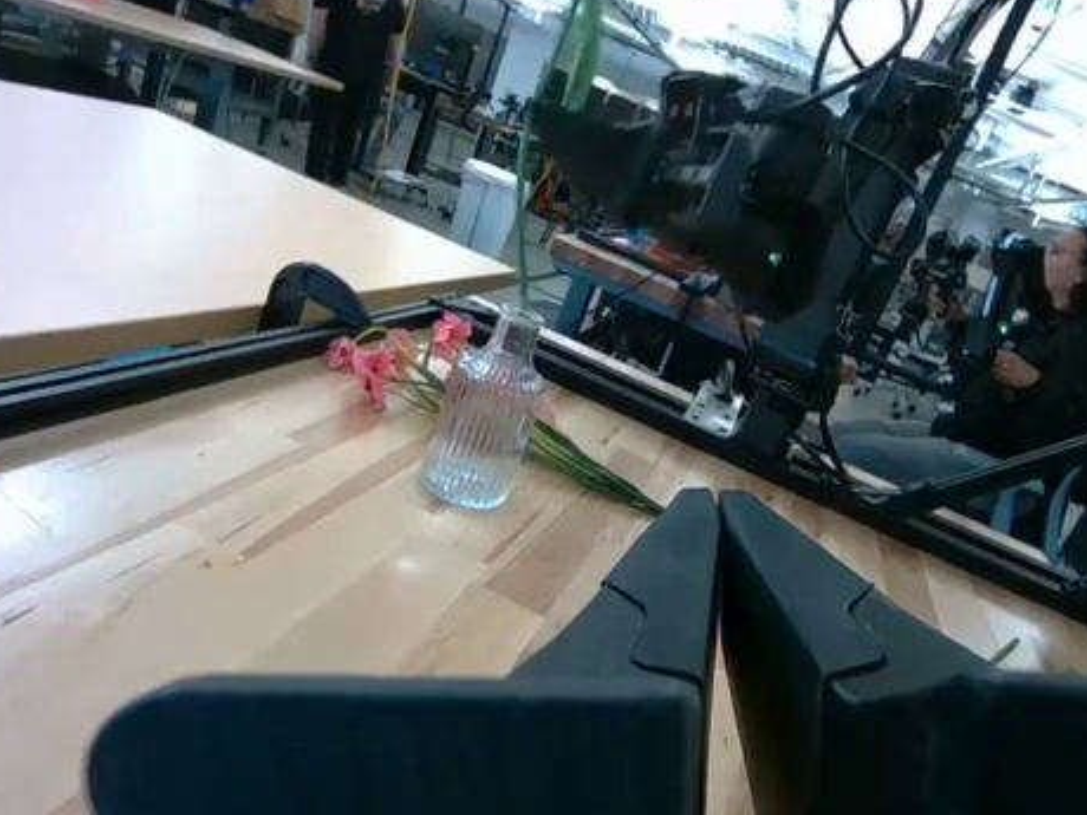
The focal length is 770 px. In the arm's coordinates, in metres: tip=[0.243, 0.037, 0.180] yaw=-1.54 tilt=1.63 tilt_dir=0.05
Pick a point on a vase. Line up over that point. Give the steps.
Vase: pixel (492, 398)
Where the gripper would land: below the image
Gap right in the image: about -0.074 m
Gap up in the image: about 0.359 m
Image right, in the arm's axes = (cos(yaw), sin(yaw)) = (cos(-1.54), sin(-1.54)) = (0.031, -1.000)
Image up, in the arm's axes = (-sin(yaw), cos(yaw)) = (1.000, 0.031)
Move = gap right * image right + gap up * image up = -0.074 * (0.031, -1.000) + 0.359 * (1.000, 0.031) = (0.357, 0.085) m
Goal = tip + move = (0.243, 0.037) + (0.357, 0.085) = (0.600, 0.122) m
Length of the move = sqrt(0.357^2 + 0.085^2) = 0.367 m
Lined up before moving (within 0.02 m)? 0.367 >= 0.02, so no
